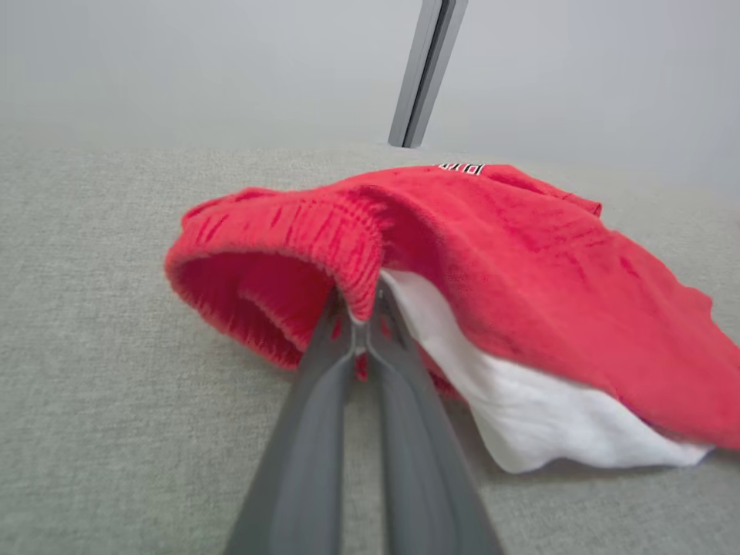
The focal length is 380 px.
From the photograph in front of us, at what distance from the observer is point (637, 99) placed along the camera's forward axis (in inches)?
26.78

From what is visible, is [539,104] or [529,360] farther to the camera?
[539,104]

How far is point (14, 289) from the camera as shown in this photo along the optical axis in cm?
15.4

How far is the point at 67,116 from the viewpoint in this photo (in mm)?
517

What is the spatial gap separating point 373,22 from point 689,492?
1.940 feet

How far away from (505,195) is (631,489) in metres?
0.13

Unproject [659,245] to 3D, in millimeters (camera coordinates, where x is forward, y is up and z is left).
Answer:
(288, 25, -225)

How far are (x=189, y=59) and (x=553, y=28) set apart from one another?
21.54 inches

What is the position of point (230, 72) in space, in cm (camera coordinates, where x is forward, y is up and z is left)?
(52.4, 29.3, 19.9)

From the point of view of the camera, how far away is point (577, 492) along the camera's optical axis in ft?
0.46

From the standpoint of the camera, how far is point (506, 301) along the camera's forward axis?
0.414 feet

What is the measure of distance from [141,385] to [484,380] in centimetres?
12.0

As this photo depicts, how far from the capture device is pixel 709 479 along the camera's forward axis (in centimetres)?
15.3

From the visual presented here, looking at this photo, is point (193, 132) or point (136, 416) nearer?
point (136, 416)

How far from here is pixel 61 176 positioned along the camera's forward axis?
21.9 centimetres

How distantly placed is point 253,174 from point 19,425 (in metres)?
0.19

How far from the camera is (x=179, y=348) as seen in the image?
0.15 meters

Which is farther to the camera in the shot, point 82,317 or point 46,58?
point 46,58

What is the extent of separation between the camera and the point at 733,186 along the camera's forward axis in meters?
0.89

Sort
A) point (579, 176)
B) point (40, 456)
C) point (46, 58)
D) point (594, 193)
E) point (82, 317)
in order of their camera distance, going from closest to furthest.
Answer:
point (40, 456) → point (82, 317) → point (594, 193) → point (579, 176) → point (46, 58)

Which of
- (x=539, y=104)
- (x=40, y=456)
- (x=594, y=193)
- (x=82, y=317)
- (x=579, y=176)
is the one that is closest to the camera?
(x=40, y=456)

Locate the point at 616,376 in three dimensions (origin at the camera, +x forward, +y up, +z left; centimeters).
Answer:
(14.7, -3.9, -9.6)

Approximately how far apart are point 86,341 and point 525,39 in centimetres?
68.1
